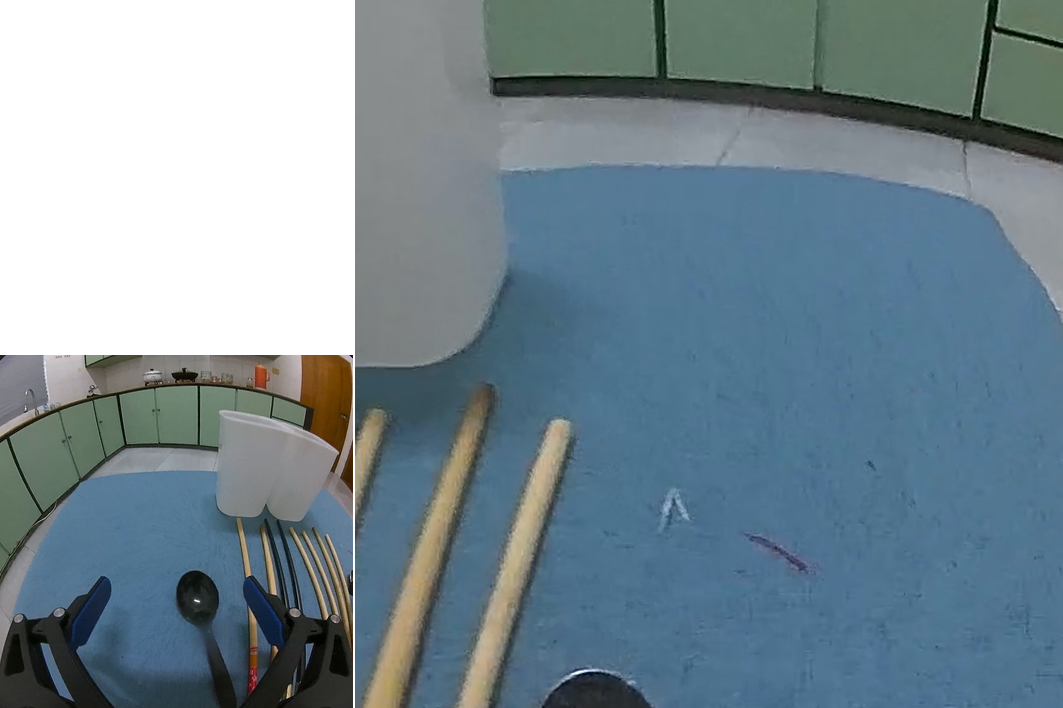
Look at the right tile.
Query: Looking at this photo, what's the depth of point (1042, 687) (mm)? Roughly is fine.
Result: 132 millimetres.
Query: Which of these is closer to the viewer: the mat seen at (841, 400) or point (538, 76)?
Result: The mat seen at (841, 400).
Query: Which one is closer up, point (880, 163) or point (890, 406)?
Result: Point (890, 406).
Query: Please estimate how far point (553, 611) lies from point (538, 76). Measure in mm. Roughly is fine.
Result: 1974 millimetres.
